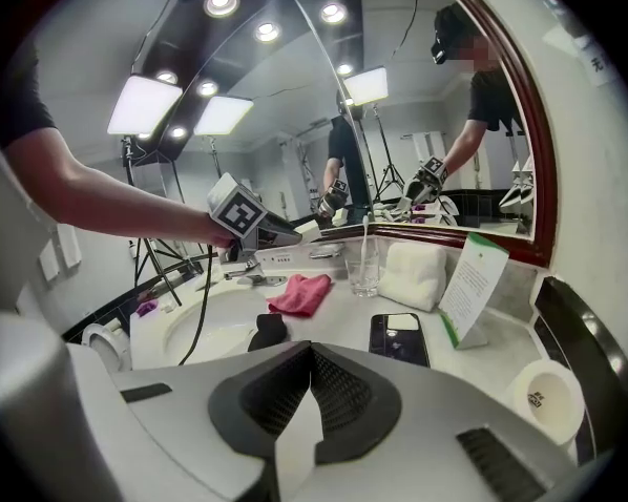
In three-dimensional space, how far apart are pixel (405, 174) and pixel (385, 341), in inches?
~86.3 in
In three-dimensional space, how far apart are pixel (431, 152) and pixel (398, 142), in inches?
~17.0 in
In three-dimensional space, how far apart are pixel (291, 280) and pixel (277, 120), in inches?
~83.9 in
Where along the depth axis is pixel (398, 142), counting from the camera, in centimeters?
It's 166.0 cm away.
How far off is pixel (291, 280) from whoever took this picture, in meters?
Maybe 0.472 m.
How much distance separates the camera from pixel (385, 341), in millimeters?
It's about 203 mm away.
